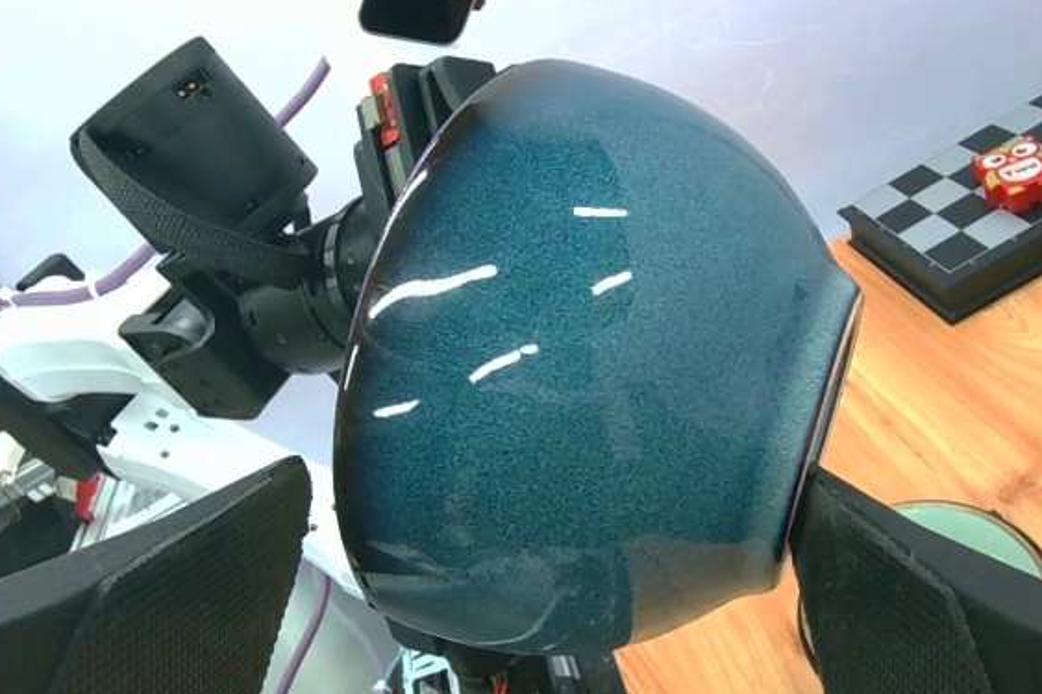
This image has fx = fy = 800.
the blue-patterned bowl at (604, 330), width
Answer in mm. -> Roughly 75 mm.
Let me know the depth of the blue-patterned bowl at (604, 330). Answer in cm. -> Roughly 11.5 cm from the viewpoint.
